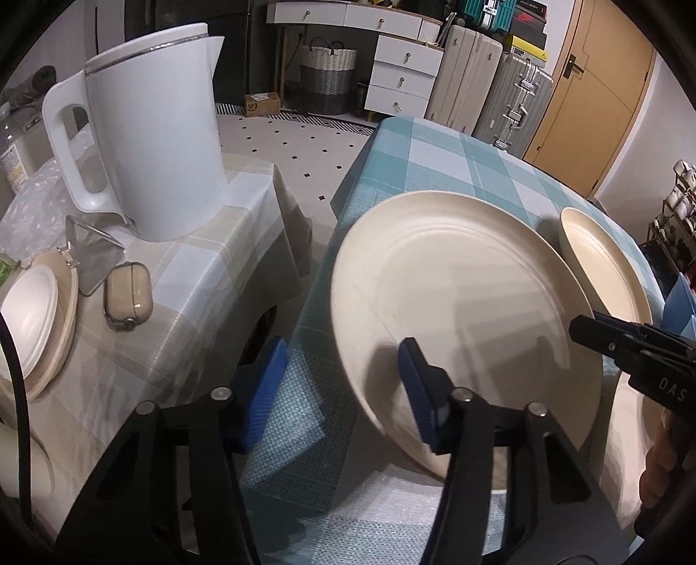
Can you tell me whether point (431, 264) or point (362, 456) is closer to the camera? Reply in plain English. Point (362, 456) is closest.
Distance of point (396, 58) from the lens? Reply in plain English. I'd say 1293 mm.
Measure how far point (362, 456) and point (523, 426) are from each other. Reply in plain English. Roughly 94 mm.
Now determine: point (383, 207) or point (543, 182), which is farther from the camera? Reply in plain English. Point (543, 182) sits farther back.
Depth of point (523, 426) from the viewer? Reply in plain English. 57 mm from the camera.
